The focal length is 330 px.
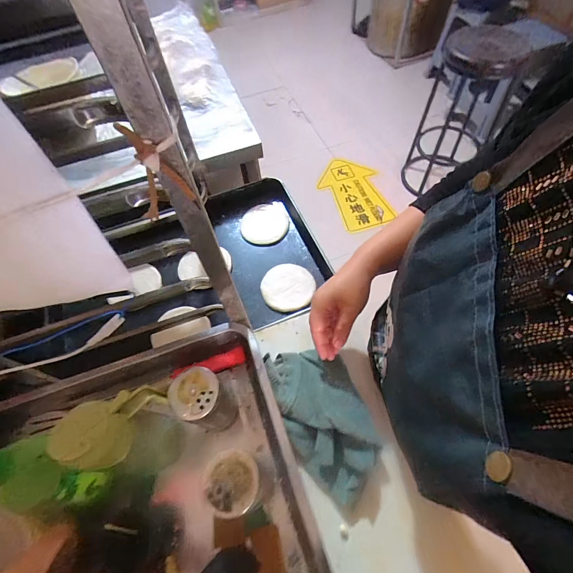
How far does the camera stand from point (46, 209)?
236 millimetres

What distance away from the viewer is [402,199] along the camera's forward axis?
187.3cm

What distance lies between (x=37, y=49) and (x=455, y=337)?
0.698 meters

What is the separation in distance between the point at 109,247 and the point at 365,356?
14.93 inches

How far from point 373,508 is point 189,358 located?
330mm

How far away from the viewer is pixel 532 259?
207 mm

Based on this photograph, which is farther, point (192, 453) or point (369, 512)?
point (192, 453)

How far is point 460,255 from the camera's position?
0.265 meters

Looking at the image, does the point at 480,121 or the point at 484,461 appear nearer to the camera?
the point at 484,461

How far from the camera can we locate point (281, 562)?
0.390 metres

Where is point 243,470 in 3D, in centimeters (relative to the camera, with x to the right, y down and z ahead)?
(-4.5, 19.4, 34.4)

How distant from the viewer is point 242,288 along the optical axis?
737mm

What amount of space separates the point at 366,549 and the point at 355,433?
5.08 inches

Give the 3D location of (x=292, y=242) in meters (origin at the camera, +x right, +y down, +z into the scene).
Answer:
(0.015, -0.108, 0.801)

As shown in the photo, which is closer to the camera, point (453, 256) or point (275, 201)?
point (453, 256)

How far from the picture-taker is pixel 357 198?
74.60 inches

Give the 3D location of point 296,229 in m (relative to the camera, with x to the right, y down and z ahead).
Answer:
(0.026, -0.143, 0.824)

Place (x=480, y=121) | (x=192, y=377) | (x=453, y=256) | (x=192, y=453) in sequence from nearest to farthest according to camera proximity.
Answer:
(x=453, y=256), (x=192, y=377), (x=192, y=453), (x=480, y=121)

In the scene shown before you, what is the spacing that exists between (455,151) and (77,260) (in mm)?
2100

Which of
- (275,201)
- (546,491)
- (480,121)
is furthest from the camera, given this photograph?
(480,121)

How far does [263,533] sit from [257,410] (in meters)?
0.146

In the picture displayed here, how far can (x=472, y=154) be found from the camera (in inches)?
77.19

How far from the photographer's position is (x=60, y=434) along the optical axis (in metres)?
0.308
